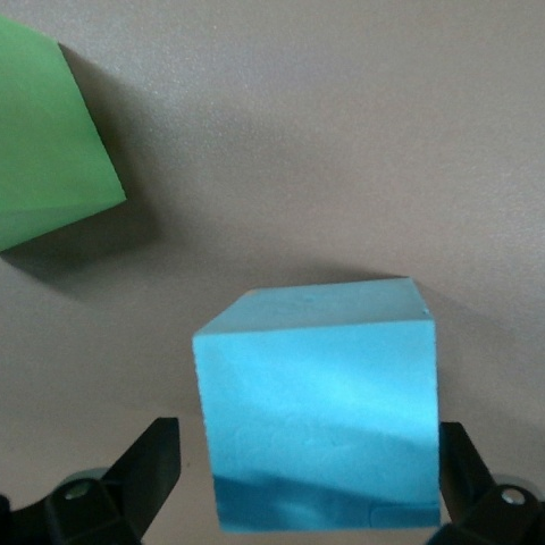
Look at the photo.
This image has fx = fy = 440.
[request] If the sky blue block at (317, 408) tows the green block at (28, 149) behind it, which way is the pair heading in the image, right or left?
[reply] right
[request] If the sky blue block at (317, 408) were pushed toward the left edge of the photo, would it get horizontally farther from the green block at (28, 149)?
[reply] no
